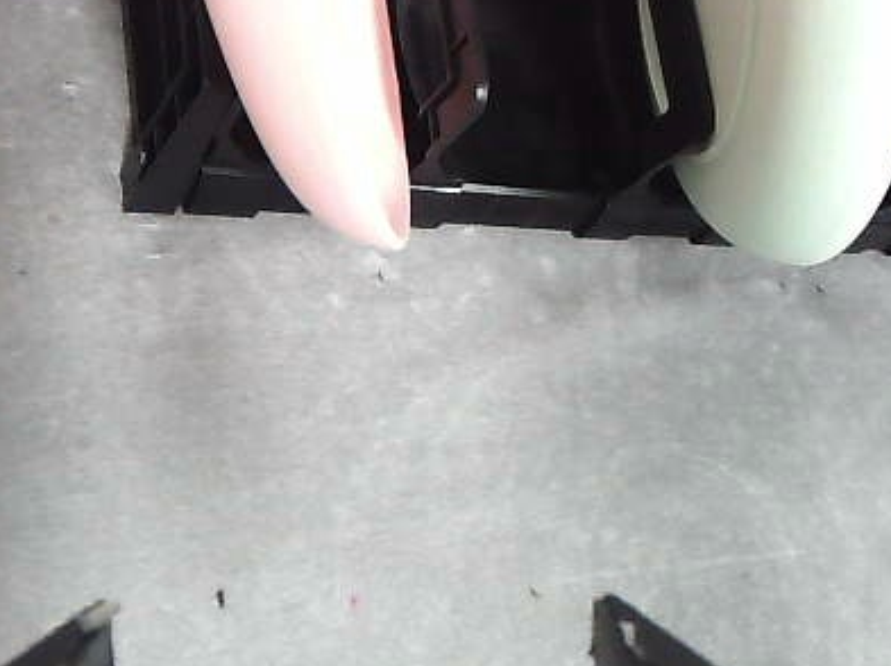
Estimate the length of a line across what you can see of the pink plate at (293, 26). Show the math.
Actual size ≈ 3.8 cm
Edge pixels: (222, 55), (388, 30)
Size in pixels = √((388 − 222)² + (55 − 30)²) = 168 px
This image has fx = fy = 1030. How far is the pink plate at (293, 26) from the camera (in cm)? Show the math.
Distance = focal length × actual size / size in pixels = 1030 × 3.8 / 168 = 23.3 cm
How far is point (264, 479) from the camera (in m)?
0.315
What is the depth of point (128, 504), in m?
0.296
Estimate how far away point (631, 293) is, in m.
0.397
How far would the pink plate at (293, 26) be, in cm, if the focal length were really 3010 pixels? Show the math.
Distance = focal length × actual size / size in pixels = 3010 × 3.8 / 168 = 68.1 cm
